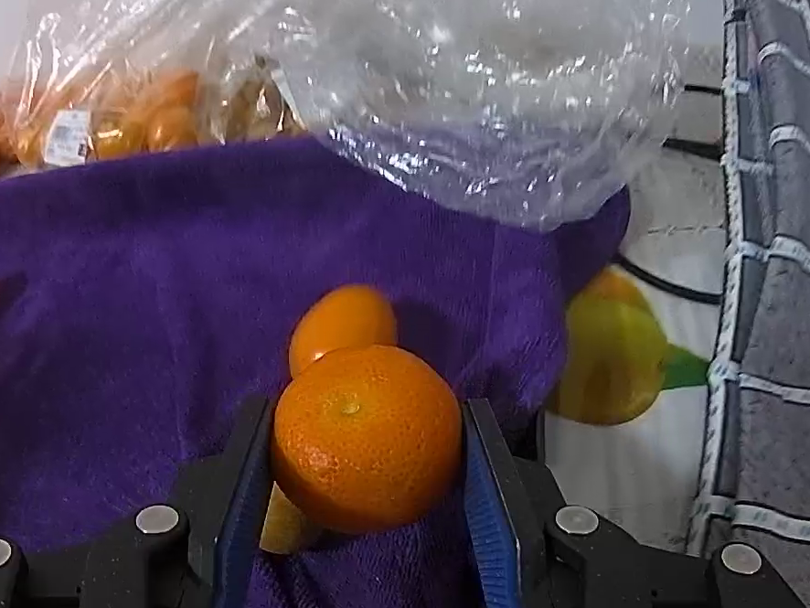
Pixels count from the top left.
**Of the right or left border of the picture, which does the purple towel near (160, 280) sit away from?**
Right.

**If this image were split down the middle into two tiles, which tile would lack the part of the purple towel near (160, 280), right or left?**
Right.

